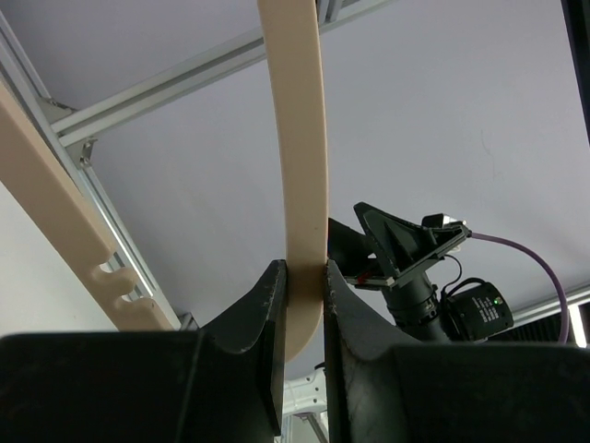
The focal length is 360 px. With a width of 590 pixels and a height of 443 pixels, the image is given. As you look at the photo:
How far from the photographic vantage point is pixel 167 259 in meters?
0.80

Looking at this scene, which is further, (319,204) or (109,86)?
(109,86)

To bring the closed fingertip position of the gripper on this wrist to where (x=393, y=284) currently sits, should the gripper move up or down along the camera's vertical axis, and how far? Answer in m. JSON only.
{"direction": "down", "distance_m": 0.048}

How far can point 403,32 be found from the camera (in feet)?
2.19

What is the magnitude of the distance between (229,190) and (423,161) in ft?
1.33

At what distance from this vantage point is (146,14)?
25.99 inches

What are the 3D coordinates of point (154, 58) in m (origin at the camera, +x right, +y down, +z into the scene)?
(-0.278, -0.312, 0.682)

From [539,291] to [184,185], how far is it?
2.742 feet

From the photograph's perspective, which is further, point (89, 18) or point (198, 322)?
point (198, 322)

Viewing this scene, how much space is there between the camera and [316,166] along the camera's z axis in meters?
0.12

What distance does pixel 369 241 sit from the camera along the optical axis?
35.8 centimetres

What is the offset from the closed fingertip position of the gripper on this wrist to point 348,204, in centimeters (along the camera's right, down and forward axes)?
(10.2, -5.6, 61.0)

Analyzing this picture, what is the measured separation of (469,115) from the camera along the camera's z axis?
0.71 metres

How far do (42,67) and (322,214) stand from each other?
0.80 meters

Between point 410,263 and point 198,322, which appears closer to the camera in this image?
point 410,263

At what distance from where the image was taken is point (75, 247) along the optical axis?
0.13m

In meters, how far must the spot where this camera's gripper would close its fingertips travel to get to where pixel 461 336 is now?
0.34

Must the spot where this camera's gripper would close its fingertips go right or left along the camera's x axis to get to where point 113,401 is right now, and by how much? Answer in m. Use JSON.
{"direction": "left", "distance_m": 0.017}

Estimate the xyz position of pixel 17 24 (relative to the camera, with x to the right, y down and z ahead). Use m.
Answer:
(-0.522, -0.364, 0.660)

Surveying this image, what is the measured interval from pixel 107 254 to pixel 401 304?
1.119 feet

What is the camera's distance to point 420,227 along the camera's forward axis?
0.37 metres

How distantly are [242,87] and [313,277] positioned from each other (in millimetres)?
642

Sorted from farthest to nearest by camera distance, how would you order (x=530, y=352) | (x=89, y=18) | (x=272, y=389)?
(x=89, y=18) > (x=272, y=389) > (x=530, y=352)

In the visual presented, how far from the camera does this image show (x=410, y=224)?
1.215 feet

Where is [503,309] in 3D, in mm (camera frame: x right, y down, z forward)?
(229, 98, 400)

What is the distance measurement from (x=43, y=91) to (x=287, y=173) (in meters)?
0.64

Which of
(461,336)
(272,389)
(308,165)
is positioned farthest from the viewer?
(461,336)
